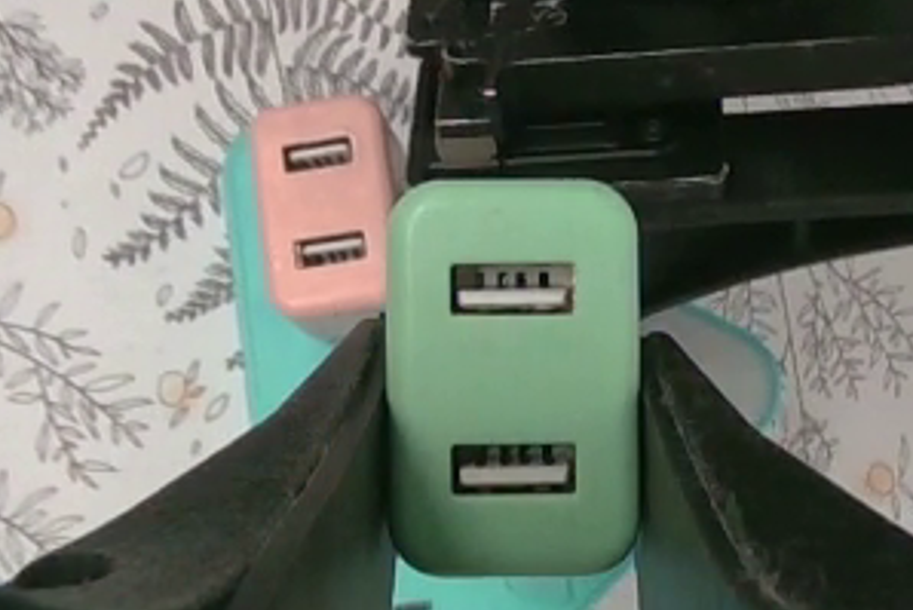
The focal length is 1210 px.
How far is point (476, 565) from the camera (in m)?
0.08
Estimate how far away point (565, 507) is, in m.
0.09
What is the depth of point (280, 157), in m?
0.22
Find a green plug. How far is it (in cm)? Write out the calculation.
Location: (516, 289)
Edge pixels: (513, 182), (513, 574)
Span in the image = 574 - 182 = 392 px
Physical span ≈ 3.8 cm
Depth = focal length × physical span / span in the image = 1210 × 3.8 / 392 = 11.7 cm
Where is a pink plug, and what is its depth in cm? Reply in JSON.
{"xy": [326, 157], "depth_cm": 22.2}
